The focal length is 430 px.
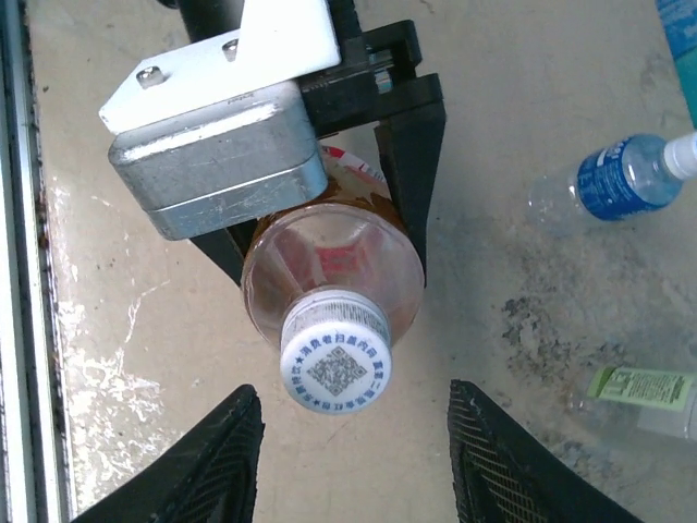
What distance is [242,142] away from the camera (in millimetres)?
84

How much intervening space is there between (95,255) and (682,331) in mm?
585

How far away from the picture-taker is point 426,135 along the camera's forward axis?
5.77 inches

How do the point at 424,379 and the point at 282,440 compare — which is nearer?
the point at 282,440

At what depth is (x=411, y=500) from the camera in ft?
1.171

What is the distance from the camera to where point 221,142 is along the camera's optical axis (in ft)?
0.275

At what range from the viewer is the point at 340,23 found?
88 mm

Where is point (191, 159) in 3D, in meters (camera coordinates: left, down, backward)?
(0.031, -0.020, -0.085)

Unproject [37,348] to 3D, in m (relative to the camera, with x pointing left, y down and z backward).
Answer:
(0.228, 0.065, -0.310)

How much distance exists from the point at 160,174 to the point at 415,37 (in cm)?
9.8

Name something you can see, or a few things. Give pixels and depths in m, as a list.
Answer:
- blue label (614,177): 0.334 m
- white cap (335,367): 0.111 m
- orange bottle (327,262): 0.139 m

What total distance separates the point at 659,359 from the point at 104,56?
0.612 meters

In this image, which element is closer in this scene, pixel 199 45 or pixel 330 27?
pixel 330 27

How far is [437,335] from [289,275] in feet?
0.902

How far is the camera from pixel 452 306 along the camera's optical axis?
39.8 centimetres

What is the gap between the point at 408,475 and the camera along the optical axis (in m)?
0.360

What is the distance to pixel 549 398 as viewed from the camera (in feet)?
1.337

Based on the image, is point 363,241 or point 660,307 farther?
point 660,307
